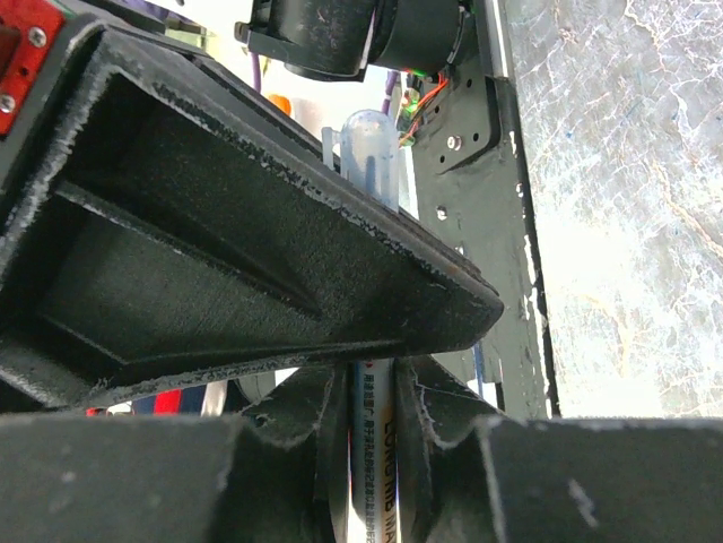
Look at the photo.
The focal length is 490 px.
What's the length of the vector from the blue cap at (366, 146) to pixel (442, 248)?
2.5 centimeters

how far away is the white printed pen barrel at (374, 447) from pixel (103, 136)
8.1 centimeters

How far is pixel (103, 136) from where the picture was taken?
7.4 centimeters

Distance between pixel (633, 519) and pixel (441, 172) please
35.3 centimeters

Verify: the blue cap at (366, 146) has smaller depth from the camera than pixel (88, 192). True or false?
false

